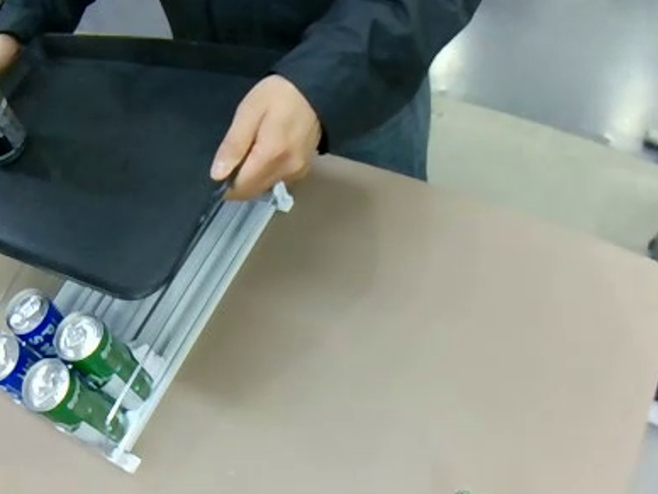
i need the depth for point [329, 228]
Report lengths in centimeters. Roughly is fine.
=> 75 centimeters
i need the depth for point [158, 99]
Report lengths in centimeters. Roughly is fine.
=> 60 centimeters
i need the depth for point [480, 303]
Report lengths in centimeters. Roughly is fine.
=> 64 centimeters
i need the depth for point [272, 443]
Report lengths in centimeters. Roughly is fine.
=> 62 centimeters
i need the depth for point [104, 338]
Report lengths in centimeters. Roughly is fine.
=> 53 centimeters
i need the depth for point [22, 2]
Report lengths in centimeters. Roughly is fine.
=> 65 centimeters
